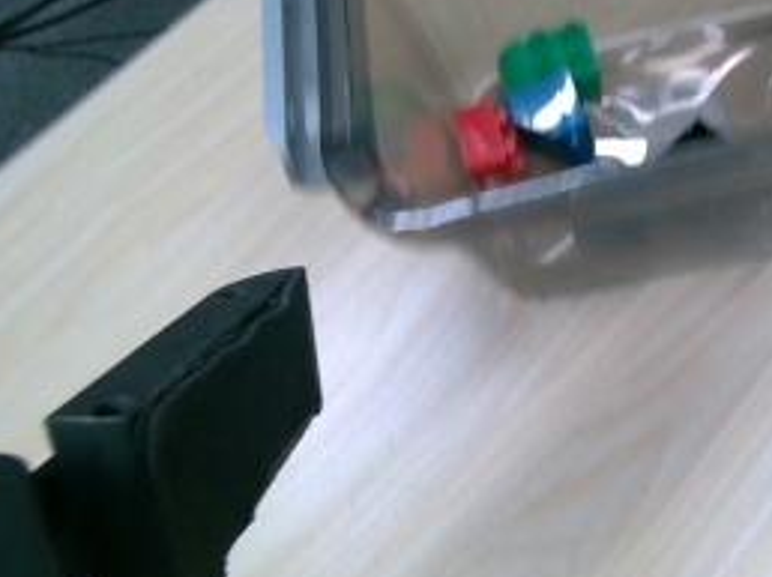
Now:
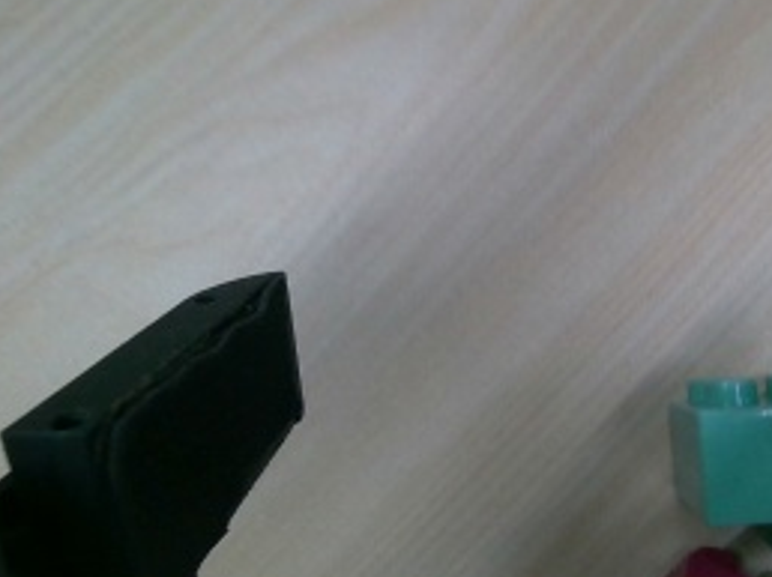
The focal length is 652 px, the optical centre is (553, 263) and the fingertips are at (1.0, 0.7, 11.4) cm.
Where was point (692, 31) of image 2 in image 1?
out of view
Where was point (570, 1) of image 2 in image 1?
[699, 474]
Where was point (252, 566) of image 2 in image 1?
out of view
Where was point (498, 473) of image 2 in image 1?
out of view
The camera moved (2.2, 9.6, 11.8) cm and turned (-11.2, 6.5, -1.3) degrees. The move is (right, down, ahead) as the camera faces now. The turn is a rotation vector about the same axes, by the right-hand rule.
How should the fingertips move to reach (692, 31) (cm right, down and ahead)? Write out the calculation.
In image 1: out of view, so can't triangulate
Depth ~ 15.4 cm
Right of the camera = (x - centre x) * depth / focal length = (692 - 553) * 15.4 / 652 = 3.3 cm
Down from the camera = (y - centre y) * depth / focal length = (31 - 263) * 15.4 / 652 = -5.5 cm
From the fingertips = (right, down, depth) - fingertips = (3.3, -5.5, 15.4) - (1.0, 0.7, 11.4) = (2.3, -6.2, 4.0) cm
Between the fingers? no
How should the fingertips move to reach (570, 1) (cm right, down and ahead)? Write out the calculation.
In image 1: (699, 474)
Lens distortion: small
Corrected for the turn = (699, 474) rotated by (11.2, -6.5, 1.3) degrees = (615, 340)
Disparity in y = 340 - 1 = 339 px
Pixels from centre = 340 - 263 = 77 px
Depth = (focal length * move down - pixels from centre * move ahead) / disparity = (652 * 9.6 - 77 * 11.8) / 339 = (6259.2 - 908.6) / 339 = 5350.6 / 339 = 15.8 cm
Right of the camera = (x - centre x) * depth / focal length = (570 - 553) * 15.8 / 652 = 0.4 cm
Down from the camera = (y - centre y) * depth / focal length = (1 - 263) * 15.8 / 652 = -6.3 cm
From the fingertips = (right, down, depth) - fingertips = (0.4, -6.3, 15.8) - (1.0, 0.7, 11.4) = (-0.6, -7.0, 4.4) cm
Between the fingers? no
